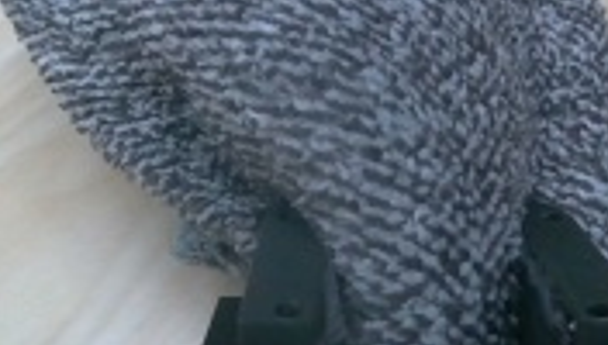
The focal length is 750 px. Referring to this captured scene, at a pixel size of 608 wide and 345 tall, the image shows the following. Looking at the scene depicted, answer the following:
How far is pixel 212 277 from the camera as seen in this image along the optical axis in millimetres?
149

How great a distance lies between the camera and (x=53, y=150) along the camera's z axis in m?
0.163

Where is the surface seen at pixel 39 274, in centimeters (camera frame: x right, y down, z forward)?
(-5.2, 2.0, 15.1)

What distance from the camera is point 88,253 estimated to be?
0.500 ft

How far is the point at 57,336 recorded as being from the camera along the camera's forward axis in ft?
0.477

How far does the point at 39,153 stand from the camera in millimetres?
163

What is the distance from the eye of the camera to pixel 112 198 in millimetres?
158

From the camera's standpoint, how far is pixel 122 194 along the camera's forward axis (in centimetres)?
15.8

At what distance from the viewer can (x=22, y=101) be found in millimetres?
168

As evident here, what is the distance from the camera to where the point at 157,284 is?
0.490 ft
